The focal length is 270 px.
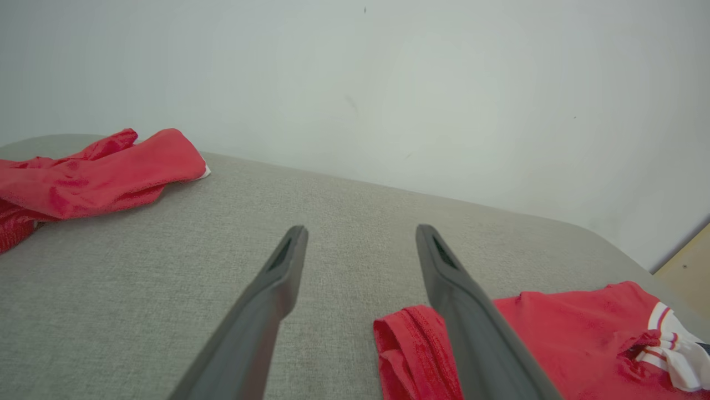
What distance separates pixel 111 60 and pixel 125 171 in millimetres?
412

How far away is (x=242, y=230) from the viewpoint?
0.826 feet

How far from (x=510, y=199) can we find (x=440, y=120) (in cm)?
34.5

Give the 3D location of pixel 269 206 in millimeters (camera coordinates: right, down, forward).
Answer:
(-94, 16, 299)

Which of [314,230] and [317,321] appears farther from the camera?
[314,230]

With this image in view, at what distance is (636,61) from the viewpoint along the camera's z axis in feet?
2.007

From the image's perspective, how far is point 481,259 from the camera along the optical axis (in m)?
0.319

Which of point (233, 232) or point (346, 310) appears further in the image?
point (233, 232)

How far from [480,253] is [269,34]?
1.658ft

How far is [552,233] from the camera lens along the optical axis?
1.566ft

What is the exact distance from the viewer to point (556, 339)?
0.233 meters

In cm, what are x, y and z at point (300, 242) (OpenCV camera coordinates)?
(-1.9, 1.7, 9.3)

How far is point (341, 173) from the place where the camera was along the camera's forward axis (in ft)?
2.159

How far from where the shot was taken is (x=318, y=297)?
0.211 metres

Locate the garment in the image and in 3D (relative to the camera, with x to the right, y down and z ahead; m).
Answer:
[554, 333], at (0.179, 0.128, 0.240)

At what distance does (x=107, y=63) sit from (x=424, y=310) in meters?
0.670

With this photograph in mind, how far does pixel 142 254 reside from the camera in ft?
0.661

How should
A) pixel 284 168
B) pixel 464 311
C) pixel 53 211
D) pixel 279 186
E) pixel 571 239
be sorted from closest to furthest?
pixel 464 311, pixel 53 211, pixel 279 186, pixel 284 168, pixel 571 239
